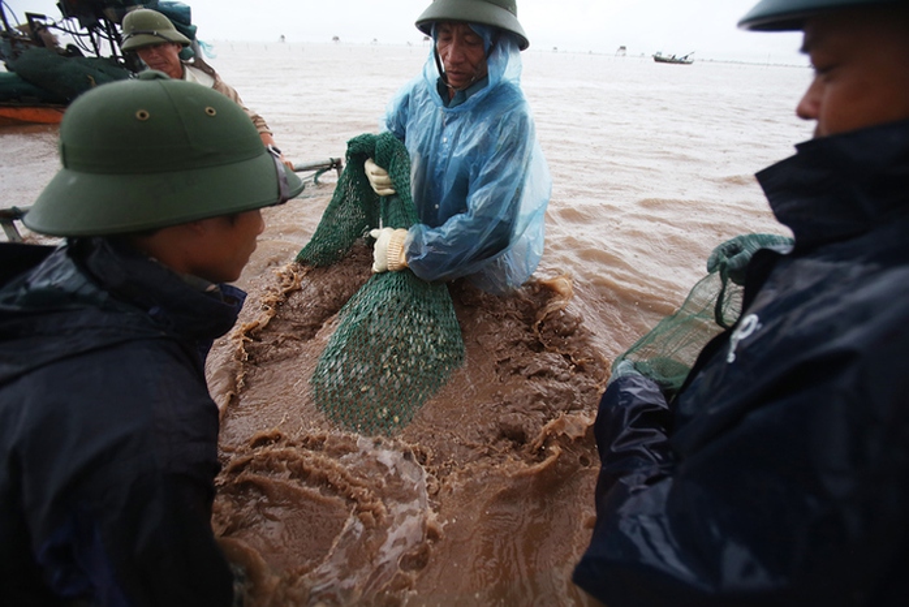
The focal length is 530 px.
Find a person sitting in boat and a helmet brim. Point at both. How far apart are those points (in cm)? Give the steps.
Person sitting in boat: at (168, 61), depth ≈ 183.8 cm
Helmet brim: at (155, 197), depth ≈ 64.3 cm
Gap in the image plane ≈ 94.6 cm
Depth gap = 183.8 - 64.3 = 119.5 cm
Total distance = √(gap in the image plane² + depth gap²) = √(94.6² + 119.5²) = 152.4 cm
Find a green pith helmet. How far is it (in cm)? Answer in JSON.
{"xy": [156, 162], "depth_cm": 64.5}
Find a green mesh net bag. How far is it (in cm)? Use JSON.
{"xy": [383, 310], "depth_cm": 120.1}
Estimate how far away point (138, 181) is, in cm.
64.0
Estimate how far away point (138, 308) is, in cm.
66.8
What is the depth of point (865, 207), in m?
0.522
